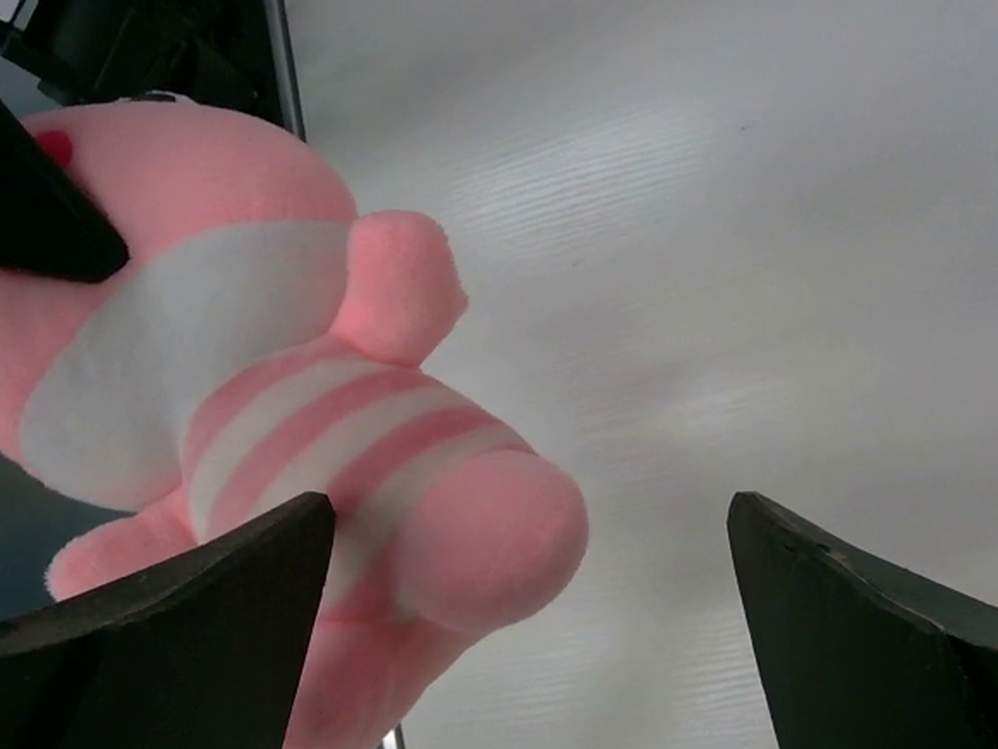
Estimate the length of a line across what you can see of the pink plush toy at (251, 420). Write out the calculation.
Real size ≈ 16.7 cm
Endpoints: (86, 107), (405, 711)
Apparent size = √((405 − 86)² + (711 − 107)²) = 683 px
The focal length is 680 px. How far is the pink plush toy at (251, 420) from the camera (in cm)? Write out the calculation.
Distance = focal length × real size ÷ apparent size = 680 × 16.7 ÷ 683 = 16.6 cm
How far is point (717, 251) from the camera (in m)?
0.36
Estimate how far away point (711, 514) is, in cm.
36.0
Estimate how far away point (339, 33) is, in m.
0.45
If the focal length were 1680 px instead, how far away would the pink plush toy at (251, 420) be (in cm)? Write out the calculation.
Distance = focal length × real size ÷ apparent size = 1680 × 16.7 ÷ 683 = 41.1 cm
